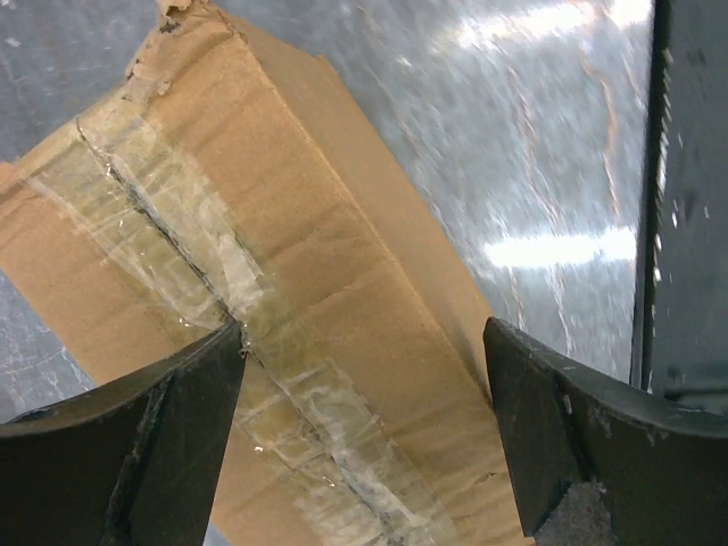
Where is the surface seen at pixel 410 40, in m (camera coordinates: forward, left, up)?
(0.237, -0.021, 0.125)

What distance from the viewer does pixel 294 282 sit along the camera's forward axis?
13.4 centimetres

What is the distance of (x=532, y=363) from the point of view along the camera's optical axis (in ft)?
0.352

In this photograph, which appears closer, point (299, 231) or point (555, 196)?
point (299, 231)

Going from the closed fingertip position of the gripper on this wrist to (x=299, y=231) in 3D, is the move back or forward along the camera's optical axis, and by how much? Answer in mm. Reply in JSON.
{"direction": "back", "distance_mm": 19}

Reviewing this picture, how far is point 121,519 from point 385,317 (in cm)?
8.0

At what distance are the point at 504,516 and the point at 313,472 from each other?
65mm

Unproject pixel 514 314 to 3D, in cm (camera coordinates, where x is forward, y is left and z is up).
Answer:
(26.9, -8.7, -2.4)

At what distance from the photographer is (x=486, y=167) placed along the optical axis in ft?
0.817

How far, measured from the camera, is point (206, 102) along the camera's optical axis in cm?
12.4

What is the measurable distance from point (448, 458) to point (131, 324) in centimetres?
11.2

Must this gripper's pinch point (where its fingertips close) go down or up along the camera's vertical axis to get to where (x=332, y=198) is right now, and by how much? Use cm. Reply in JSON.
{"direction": "up", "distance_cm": 4.0}

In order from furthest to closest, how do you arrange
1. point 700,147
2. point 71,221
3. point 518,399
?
point 700,147
point 71,221
point 518,399

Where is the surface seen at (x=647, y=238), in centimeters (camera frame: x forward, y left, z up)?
(24.8, -15.5, 2.1)

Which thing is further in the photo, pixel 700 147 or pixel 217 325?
pixel 700 147

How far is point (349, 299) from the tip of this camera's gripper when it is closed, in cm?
2.0

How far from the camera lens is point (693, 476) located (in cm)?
5.4

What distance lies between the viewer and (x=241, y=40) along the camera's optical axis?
119 millimetres

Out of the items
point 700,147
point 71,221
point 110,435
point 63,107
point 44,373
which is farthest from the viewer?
point 44,373

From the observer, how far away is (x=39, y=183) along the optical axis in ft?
0.447

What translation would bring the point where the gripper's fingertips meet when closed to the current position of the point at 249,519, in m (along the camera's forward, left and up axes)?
(0.010, 0.042, -0.069)

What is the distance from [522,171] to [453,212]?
0.044 meters

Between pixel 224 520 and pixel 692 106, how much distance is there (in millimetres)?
289

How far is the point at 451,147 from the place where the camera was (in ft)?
0.815

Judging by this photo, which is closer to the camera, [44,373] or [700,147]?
[700,147]

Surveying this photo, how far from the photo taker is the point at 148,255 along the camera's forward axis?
0.139 meters

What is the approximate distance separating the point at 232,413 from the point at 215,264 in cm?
4.6
